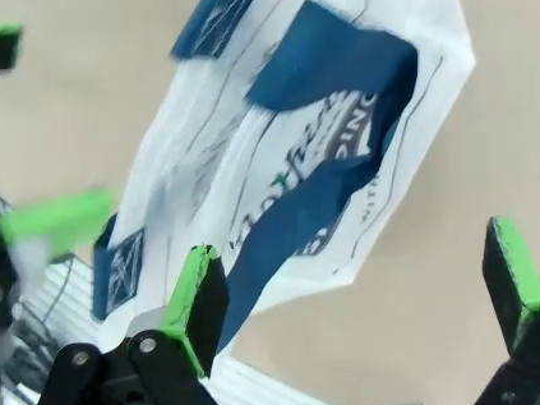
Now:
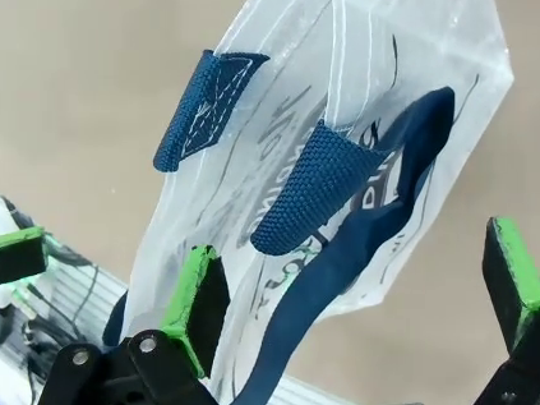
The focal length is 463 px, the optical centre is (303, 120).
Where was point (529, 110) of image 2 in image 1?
[490, 93]
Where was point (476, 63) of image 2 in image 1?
[441, 45]
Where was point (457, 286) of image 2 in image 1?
[427, 268]
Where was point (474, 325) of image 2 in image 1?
[444, 309]
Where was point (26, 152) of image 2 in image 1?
[11, 136]
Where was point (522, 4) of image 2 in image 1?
out of view
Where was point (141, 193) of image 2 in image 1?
[121, 175]
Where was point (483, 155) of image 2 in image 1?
[448, 136]
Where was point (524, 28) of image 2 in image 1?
[483, 17]
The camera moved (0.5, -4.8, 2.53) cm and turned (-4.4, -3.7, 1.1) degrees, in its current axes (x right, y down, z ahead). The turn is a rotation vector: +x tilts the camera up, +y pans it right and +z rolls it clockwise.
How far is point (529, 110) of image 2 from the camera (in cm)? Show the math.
In image 1: (490, 93)
Lens distortion: too large to triangulate
Depth ≈ 34.6 cm
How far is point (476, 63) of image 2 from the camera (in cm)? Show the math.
In image 1: (441, 45)
Lens distortion: too large to triangulate
Depth ≈ 33.9 cm
